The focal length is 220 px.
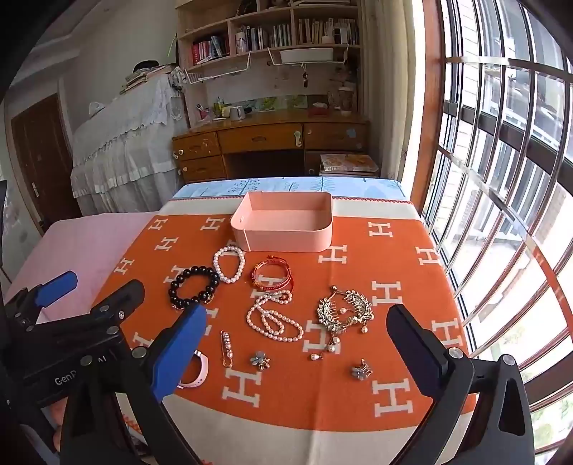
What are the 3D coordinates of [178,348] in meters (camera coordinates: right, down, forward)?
(-0.048, 0.042, 0.073)

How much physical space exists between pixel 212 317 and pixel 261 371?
10.9cm

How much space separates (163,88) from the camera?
3.231 feet

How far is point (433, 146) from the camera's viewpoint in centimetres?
72.1

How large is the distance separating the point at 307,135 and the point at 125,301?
3.757 ft

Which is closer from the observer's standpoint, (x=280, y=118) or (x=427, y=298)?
(x=427, y=298)

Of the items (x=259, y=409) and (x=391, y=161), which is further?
(x=391, y=161)

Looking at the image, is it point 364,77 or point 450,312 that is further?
point 364,77

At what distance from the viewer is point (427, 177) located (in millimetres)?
820

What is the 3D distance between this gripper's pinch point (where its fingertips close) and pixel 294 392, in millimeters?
147

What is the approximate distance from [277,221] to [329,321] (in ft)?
0.783

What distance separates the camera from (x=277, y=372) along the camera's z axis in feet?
0.736

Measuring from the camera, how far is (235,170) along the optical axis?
133.0 centimetres

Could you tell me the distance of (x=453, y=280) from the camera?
684 millimetres

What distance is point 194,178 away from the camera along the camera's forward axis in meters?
1.305

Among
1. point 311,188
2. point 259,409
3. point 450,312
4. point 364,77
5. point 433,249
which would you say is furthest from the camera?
point 364,77

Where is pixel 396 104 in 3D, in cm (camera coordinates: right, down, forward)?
(31.8, -44.8, 53.6)

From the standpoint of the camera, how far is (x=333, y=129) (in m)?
1.013

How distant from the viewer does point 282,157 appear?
4.317ft

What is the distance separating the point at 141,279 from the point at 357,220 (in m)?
0.443

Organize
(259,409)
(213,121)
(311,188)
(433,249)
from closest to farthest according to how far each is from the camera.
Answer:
(259,409)
(433,249)
(311,188)
(213,121)

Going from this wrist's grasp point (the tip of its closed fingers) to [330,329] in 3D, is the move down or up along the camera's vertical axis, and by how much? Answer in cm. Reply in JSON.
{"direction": "down", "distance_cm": 6.6}

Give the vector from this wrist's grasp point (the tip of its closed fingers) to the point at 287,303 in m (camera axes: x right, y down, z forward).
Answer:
(-0.013, 0.043, 0.167)

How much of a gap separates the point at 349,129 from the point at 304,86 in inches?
16.19

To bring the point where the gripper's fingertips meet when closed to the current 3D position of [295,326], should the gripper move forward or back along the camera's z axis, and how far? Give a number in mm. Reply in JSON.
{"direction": "forward", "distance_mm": 140}

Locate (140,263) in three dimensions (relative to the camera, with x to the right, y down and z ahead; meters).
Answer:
(-0.330, 0.035, 0.380)

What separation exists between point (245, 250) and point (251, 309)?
12.6 centimetres
